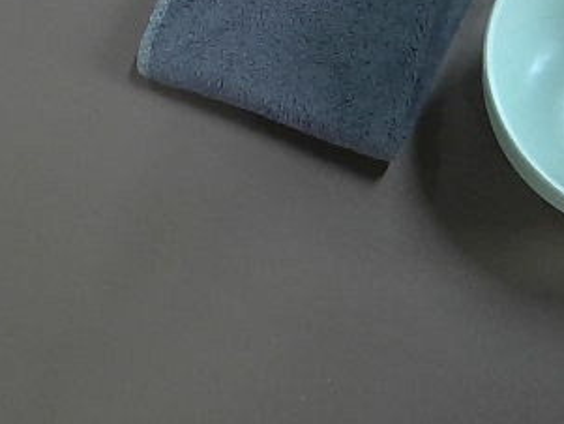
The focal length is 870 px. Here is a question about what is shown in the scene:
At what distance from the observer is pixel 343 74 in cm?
37.6

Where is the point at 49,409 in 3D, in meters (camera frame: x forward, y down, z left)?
(0.348, 0.079, 0.093)

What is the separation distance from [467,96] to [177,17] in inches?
5.28

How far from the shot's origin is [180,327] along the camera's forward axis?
0.357 metres

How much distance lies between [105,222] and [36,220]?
0.030 meters

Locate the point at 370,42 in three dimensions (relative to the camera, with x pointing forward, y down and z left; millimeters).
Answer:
(382, -75, -39)

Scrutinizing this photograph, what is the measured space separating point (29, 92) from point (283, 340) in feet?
0.519

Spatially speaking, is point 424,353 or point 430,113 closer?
point 424,353

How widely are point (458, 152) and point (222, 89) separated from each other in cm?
10.6

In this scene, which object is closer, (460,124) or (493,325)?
(493,325)

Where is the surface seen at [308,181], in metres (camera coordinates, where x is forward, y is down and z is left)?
(0.375, -0.013, -0.011)

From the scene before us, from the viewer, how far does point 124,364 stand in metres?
0.353

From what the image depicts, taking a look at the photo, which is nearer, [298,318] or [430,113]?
[298,318]

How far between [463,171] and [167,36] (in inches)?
5.60

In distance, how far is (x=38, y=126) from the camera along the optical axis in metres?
0.380

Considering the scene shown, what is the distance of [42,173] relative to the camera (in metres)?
0.374

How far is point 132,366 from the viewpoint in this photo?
0.353 m

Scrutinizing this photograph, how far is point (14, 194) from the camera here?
0.372m

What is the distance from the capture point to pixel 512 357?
35.5cm

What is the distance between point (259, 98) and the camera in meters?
0.372

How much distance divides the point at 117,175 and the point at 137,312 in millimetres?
61
